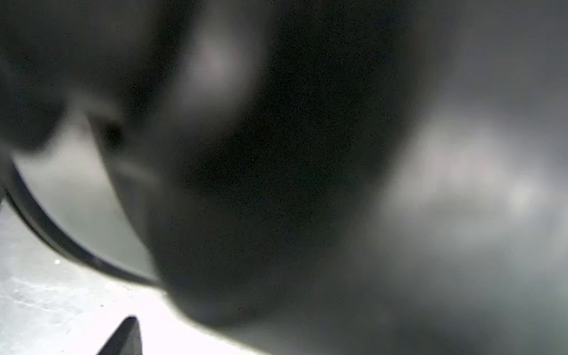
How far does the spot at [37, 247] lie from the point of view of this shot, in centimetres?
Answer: 18.9 cm
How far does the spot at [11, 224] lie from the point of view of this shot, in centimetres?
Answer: 18.2 cm
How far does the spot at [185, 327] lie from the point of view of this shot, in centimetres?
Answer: 23.2 cm
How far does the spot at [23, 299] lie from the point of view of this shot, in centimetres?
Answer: 18.6 cm
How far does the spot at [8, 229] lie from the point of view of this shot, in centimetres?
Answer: 18.1 cm
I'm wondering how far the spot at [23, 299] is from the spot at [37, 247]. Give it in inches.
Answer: 0.9 in
